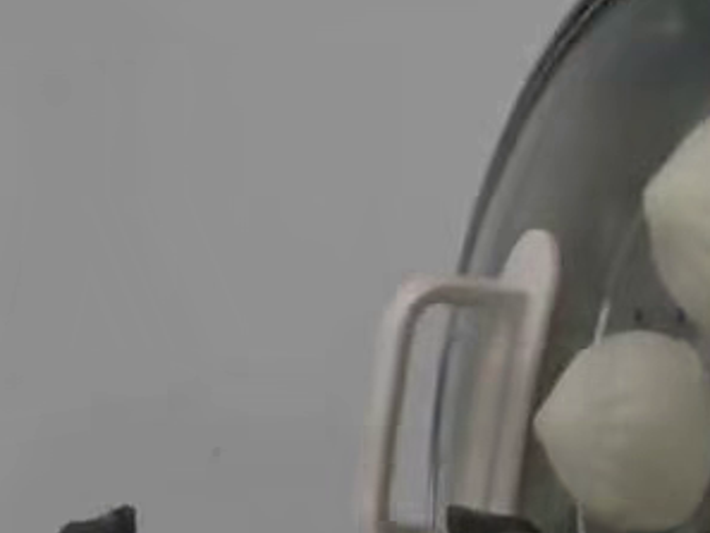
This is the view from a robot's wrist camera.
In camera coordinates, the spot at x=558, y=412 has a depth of 32.9 centimeters.
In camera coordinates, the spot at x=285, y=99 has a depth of 54.6 centimeters.
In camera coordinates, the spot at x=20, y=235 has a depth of 51.7 centimeters.
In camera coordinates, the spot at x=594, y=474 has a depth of 31.2 centimeters.
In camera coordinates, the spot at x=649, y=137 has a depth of 33.7 centimeters.
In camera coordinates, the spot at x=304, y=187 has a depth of 54.5 centimeters.
